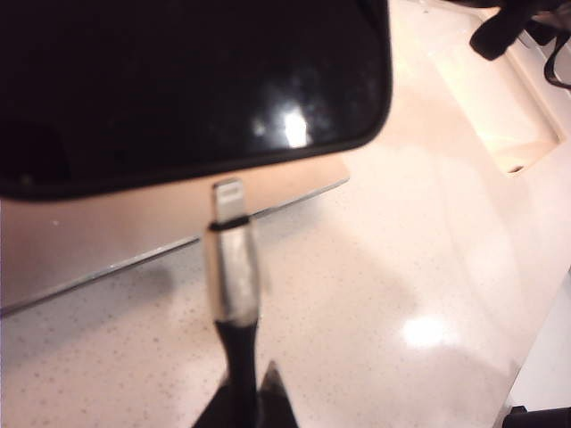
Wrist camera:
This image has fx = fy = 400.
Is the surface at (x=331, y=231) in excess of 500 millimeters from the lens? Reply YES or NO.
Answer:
NO
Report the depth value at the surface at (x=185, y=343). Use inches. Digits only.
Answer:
7.1
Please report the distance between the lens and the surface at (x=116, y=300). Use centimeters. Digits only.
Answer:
17.0
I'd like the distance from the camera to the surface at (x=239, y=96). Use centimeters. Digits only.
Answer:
6.7
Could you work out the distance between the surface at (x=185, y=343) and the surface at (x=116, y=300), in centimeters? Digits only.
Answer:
3.5
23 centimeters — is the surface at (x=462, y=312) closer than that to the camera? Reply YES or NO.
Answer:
NO
